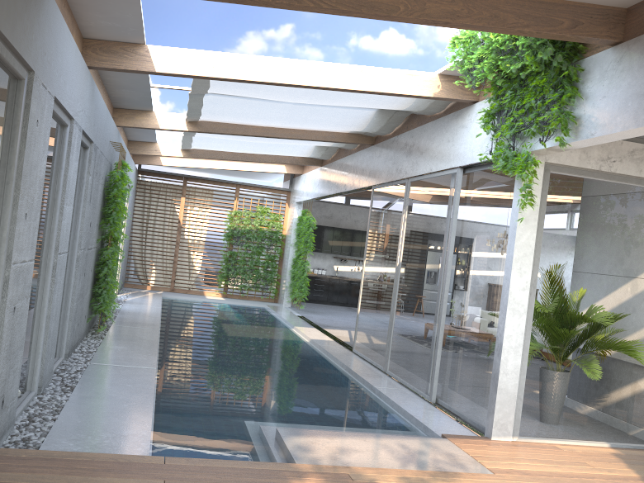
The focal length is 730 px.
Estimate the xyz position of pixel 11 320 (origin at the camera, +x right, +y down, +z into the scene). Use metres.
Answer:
(-2.04, 0.52, 4.83)

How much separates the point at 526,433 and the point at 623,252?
2004mm

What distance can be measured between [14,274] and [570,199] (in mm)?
4958

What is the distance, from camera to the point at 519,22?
536cm

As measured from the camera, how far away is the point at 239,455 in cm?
570

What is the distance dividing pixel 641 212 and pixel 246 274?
13.5 m

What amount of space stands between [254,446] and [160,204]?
1459cm

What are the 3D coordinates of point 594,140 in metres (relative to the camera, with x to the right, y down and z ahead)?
(2.19, -0.81, 5.85)

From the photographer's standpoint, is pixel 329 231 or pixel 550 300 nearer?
pixel 550 300

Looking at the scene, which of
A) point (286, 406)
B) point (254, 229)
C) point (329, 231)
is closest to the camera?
point (286, 406)

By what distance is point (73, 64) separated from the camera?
6.14m

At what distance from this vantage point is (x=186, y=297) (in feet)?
60.9

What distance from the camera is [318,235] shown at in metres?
21.6

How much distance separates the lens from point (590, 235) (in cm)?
705

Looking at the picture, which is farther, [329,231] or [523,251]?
[329,231]

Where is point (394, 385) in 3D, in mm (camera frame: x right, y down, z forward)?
(915, 1829, 9237)

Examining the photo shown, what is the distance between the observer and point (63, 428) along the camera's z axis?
5.61 metres

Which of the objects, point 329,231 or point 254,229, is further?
point 329,231

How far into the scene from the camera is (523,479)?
563 centimetres

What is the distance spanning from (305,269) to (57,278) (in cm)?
1127

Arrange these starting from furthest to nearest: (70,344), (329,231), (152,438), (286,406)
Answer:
(329,231)
(70,344)
(286,406)
(152,438)

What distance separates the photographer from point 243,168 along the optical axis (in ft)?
60.4

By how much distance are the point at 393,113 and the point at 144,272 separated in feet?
35.7
